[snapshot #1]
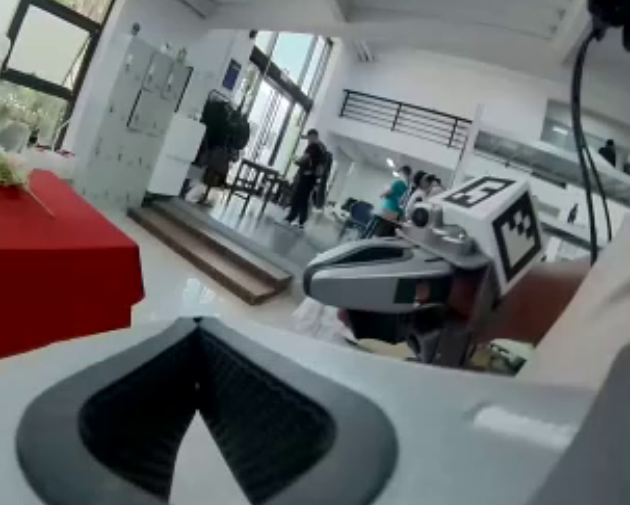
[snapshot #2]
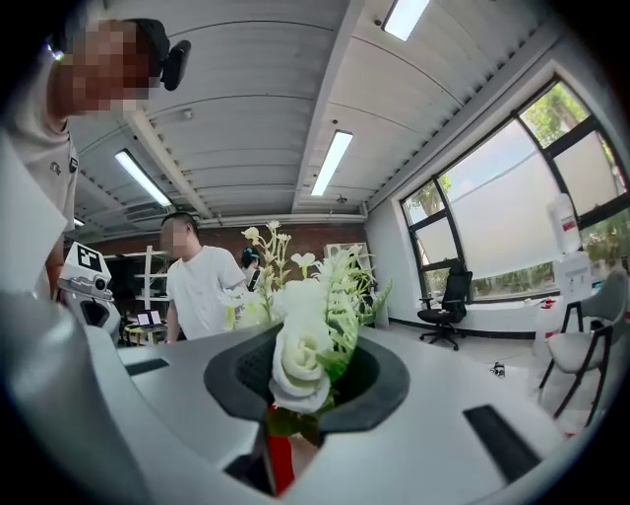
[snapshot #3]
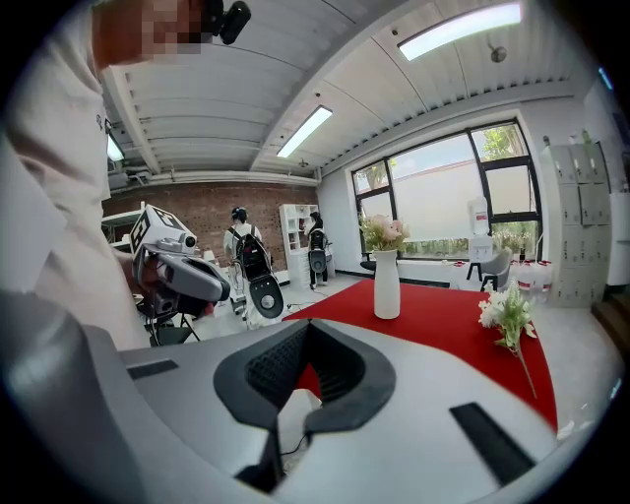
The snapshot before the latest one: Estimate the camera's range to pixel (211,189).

That's 2.40 m.

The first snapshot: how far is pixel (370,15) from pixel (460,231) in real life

My estimate is 3.30 m.

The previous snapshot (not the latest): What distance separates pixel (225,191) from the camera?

It's roughly 2.49 m from the lens.

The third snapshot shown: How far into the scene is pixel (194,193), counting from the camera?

Approximately 2.57 m.

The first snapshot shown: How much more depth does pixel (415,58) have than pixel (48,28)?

By about 3.09 m.

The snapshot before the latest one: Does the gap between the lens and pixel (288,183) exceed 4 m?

No

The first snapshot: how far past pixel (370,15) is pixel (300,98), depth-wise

Pixel (300,98) sits 2.40 m further back.

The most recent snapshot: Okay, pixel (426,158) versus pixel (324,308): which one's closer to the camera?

pixel (324,308)

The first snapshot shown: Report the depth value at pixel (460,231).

Around 0.25 m.

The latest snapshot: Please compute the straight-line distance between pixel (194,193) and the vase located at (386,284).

About 3.64 m.

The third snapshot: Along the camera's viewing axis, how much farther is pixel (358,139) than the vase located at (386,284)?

The gap is 2.15 m.

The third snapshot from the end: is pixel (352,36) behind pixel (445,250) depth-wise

Yes

